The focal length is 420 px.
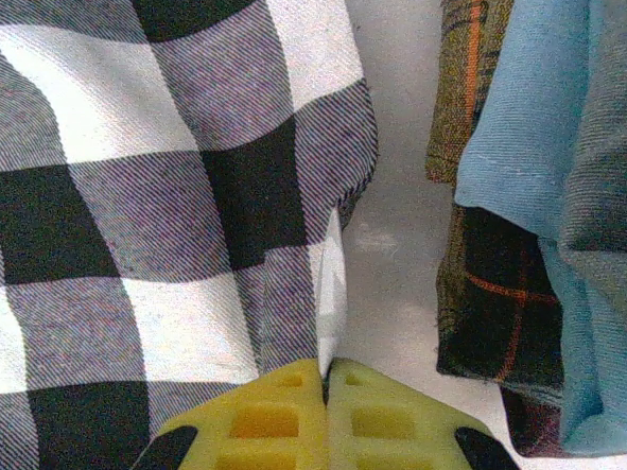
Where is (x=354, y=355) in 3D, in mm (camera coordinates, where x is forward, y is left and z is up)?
(135, -13, -39)

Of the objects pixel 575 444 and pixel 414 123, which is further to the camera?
pixel 414 123

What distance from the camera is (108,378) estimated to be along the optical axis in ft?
0.429

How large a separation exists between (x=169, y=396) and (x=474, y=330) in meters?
0.092

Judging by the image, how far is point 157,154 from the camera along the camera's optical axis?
117mm

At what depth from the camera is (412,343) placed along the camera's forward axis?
5.28 inches

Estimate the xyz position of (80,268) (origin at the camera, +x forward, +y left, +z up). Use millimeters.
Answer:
(127, 71, -10)

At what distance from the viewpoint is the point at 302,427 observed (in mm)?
64

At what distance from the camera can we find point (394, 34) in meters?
0.124

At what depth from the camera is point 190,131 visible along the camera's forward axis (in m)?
0.121

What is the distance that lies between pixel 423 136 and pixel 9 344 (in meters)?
0.146

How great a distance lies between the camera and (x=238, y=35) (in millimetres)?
115

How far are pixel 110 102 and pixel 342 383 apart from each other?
0.097 metres

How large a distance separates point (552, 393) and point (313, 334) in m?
0.059

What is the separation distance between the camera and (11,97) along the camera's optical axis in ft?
0.401

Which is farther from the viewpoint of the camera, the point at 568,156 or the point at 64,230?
the point at 64,230

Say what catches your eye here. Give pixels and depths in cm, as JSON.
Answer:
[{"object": "checked shirt", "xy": [143, 190], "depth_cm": 11.7}]
